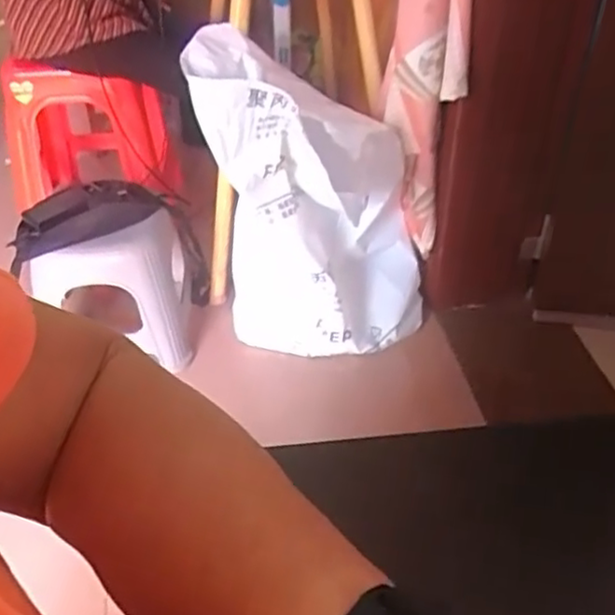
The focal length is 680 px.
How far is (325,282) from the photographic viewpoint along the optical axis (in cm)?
133.7

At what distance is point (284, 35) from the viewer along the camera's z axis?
2.16 metres

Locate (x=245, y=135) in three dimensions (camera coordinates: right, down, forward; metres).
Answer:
(-0.107, -0.299, 1.162)

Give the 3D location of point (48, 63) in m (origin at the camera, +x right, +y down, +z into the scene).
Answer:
(-0.539, -0.508, 1.377)

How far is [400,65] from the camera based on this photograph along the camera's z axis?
1.20 metres

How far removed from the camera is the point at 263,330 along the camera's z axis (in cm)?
151.2

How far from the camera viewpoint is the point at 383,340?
1.48 meters

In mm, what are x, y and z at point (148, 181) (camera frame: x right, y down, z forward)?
(-380, -302, 1597)

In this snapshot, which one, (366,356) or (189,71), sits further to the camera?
(366,356)

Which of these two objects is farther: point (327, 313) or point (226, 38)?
point (327, 313)

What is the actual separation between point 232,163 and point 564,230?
76.9 centimetres

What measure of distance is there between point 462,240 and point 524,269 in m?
0.17

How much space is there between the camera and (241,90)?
1110mm

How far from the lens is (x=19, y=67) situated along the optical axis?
142.4 cm

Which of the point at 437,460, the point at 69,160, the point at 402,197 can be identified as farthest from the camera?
the point at 69,160

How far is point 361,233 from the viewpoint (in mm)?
1420

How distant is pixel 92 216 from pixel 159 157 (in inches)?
14.23

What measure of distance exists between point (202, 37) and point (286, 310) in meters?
0.58

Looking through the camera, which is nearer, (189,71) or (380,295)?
(189,71)

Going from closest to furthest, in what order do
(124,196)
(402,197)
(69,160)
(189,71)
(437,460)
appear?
(437,460)
(189,71)
(124,196)
(402,197)
(69,160)

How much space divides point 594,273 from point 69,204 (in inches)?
46.11

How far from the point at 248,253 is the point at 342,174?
0.990 feet

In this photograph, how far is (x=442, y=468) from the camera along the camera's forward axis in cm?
37.1
